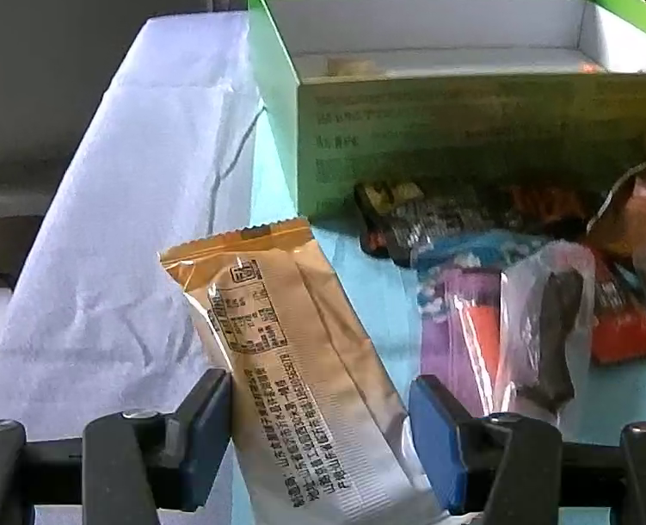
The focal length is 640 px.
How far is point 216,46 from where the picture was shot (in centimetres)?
46.0

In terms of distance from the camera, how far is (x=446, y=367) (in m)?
0.212

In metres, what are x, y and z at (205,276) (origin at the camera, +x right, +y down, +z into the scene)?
(-0.032, 0.004, 0.173)

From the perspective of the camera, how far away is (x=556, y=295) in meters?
0.213

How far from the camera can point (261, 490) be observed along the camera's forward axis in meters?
0.138

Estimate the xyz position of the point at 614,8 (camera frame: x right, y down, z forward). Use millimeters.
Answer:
(218, -187, 418)

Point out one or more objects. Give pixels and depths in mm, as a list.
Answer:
- long wrapper (308,392): 151 mm

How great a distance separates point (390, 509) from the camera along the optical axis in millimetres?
135

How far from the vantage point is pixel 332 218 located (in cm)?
29.0

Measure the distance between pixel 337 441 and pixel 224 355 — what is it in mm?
36

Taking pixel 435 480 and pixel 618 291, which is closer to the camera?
pixel 435 480

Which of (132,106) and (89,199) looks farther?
(132,106)

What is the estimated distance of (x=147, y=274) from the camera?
0.257 meters

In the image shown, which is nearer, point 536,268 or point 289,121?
point 536,268

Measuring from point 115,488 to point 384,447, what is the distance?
7.7 centimetres

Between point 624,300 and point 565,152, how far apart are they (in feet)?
0.301

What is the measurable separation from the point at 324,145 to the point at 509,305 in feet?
0.337

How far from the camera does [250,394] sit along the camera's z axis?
150 millimetres
